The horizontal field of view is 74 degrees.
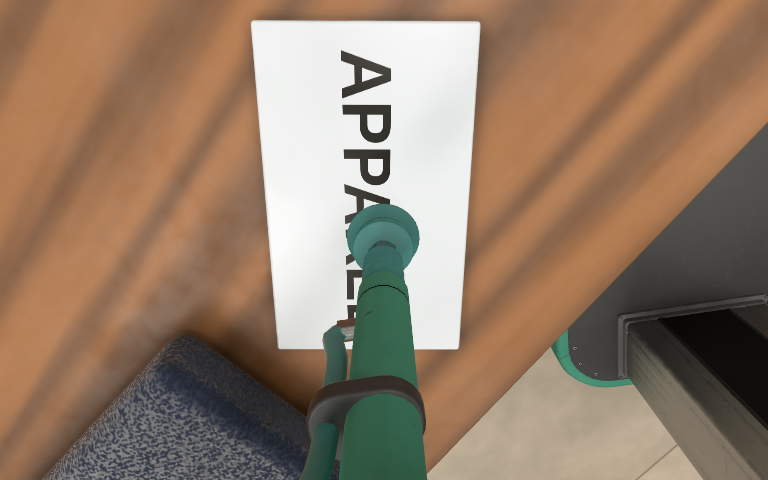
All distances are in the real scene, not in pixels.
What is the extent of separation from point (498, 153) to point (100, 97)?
0.23 meters

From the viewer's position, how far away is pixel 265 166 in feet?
0.96

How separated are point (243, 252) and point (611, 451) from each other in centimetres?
141.9

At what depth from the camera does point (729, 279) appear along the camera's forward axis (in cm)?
92.3

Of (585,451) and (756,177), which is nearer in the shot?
(756,177)

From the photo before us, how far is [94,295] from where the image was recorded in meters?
0.33

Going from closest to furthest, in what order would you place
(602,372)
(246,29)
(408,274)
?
(246,29) → (408,274) → (602,372)

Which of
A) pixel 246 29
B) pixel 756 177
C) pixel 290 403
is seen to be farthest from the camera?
pixel 756 177

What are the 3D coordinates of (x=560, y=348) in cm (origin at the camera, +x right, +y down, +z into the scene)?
(33.8, 20.8, 97.9)

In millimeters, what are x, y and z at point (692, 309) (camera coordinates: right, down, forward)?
(565, 127, 935)

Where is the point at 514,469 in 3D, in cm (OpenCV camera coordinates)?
(36.4, 64.0, 142.4)

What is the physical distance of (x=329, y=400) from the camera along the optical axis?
116mm

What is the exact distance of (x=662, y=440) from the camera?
1389 mm

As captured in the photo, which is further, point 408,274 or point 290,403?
point 290,403

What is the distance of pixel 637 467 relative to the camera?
142.3cm

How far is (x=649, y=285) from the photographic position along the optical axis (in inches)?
36.51

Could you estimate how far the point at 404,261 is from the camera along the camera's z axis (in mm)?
220

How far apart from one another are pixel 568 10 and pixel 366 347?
224 millimetres

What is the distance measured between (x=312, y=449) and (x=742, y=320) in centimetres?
100.5

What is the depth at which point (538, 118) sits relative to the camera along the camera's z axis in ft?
0.95

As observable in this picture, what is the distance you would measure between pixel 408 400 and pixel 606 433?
1.48 meters

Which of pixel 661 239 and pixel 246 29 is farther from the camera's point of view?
pixel 661 239

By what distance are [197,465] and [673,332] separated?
840 millimetres
